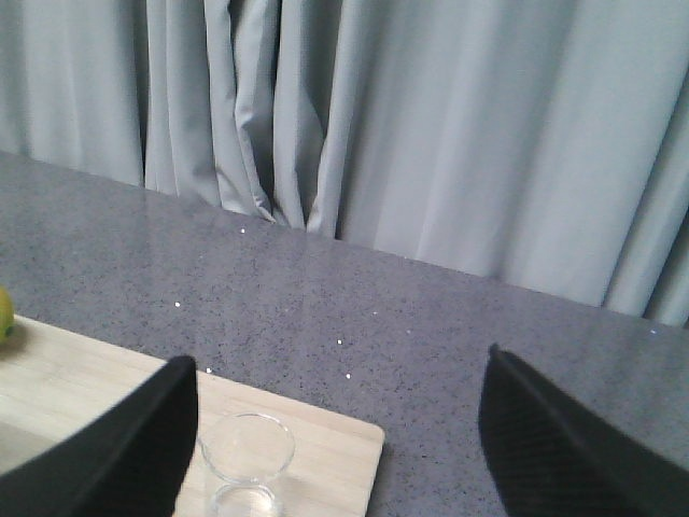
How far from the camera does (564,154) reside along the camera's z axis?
610mm

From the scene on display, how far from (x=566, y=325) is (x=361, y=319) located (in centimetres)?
24.0

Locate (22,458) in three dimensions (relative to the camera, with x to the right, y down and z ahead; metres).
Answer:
(-0.200, 0.130, 0.326)

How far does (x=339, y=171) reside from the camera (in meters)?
0.666

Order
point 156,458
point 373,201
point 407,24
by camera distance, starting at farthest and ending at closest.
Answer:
point 373,201
point 407,24
point 156,458

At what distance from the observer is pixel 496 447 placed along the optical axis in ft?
0.353

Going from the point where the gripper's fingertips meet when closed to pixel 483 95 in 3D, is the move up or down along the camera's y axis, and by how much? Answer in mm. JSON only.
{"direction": "up", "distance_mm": 201}

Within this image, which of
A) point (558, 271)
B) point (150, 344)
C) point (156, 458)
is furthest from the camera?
point (558, 271)

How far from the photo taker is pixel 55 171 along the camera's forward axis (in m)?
0.757

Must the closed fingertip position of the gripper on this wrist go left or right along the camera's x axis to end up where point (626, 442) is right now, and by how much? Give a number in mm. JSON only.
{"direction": "right", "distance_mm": 41}

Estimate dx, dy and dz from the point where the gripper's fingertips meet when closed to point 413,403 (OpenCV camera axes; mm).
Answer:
(55, 100, 329)

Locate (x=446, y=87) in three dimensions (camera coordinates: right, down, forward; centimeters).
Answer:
(11.4, -18.5, 61.4)

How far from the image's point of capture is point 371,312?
561mm

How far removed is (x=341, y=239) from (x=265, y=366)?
0.971 feet

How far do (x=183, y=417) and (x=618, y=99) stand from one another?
1.946ft

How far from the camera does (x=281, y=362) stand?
468mm

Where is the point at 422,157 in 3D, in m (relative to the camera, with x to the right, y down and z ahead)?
(0.092, -0.111, 0.656)

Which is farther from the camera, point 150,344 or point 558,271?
point 558,271

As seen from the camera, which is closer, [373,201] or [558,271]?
[558,271]

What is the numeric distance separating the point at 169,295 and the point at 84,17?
0.395 meters

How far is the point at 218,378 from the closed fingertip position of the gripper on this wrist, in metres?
0.319

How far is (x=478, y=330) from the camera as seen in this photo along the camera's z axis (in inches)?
22.15

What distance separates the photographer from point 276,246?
0.662 m

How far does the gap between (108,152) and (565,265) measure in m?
0.632

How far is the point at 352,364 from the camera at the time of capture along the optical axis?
1.572 ft

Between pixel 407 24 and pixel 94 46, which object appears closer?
pixel 407 24

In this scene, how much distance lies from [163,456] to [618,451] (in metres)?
0.072
